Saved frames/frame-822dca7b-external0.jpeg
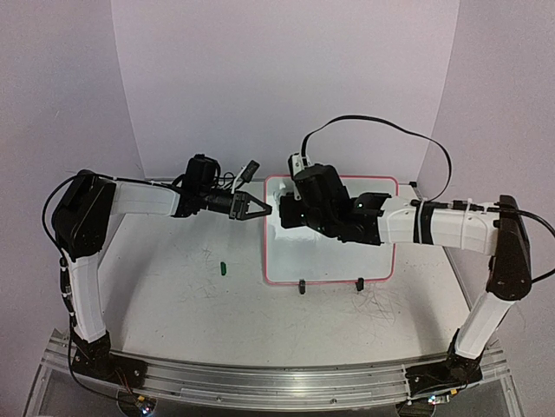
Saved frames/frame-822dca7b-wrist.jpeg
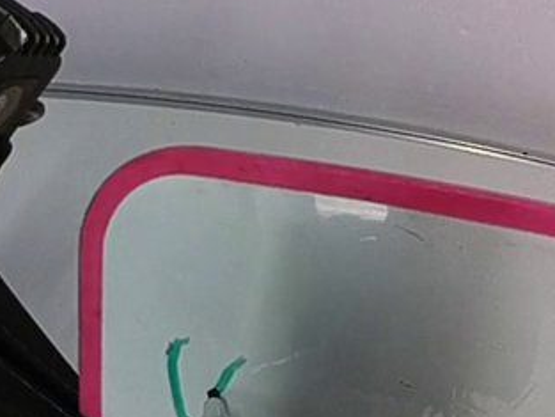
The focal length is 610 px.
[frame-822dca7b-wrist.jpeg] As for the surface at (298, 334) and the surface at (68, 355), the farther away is the surface at (68, 355).
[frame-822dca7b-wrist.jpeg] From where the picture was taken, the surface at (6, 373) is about 13.8cm away.
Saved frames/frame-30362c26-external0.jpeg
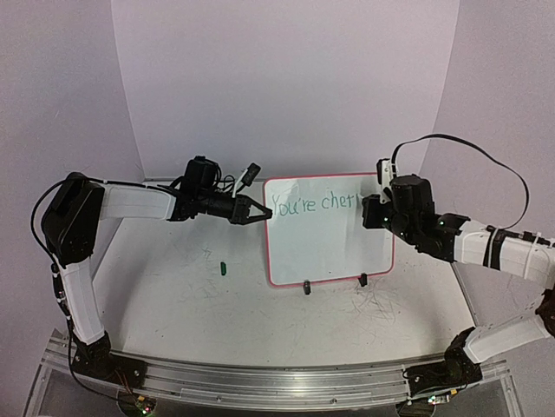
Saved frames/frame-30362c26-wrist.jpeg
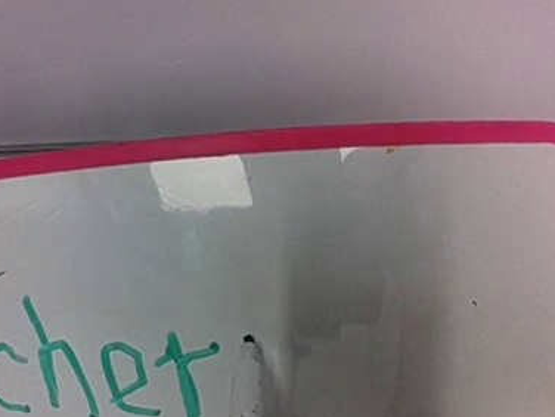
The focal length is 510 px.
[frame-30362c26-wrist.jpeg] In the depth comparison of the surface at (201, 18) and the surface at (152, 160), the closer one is the surface at (152, 160).
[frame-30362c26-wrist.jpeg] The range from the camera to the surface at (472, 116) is 52.8cm.
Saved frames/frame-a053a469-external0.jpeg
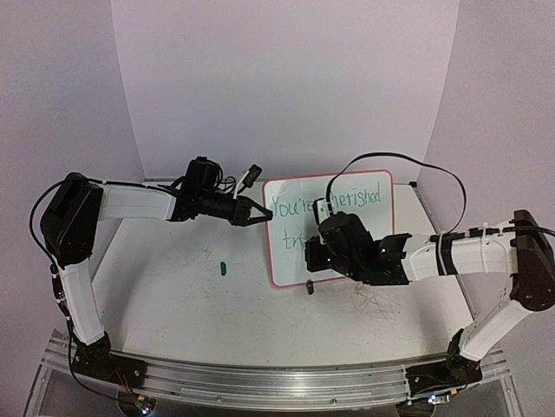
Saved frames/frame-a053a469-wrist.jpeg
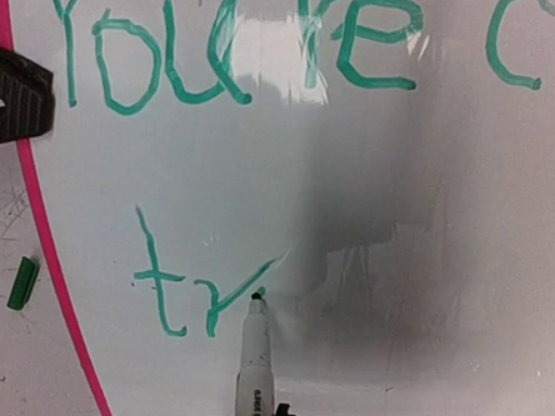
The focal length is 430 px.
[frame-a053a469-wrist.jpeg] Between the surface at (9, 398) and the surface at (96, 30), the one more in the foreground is the surface at (96, 30).
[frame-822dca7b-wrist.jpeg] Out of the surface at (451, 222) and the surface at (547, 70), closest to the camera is the surface at (451, 222).
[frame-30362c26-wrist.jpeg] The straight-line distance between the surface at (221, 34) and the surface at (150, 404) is 42.7cm.
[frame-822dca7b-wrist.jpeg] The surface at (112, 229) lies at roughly 13.6cm from the camera.
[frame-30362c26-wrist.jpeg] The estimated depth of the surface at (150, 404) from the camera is 14.8cm.
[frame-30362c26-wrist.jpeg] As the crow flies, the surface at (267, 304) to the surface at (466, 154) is 6.8cm.
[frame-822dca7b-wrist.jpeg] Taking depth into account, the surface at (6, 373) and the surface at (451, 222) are 11.1cm apart.
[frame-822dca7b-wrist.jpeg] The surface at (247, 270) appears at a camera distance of 13.1cm.
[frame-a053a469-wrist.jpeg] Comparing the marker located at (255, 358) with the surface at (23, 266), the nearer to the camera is the marker located at (255, 358).
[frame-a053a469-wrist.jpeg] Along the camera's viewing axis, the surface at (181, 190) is 12.7cm out.
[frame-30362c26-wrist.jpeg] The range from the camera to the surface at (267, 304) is 14.0cm.
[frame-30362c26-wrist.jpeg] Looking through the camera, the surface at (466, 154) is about 12.8cm away.
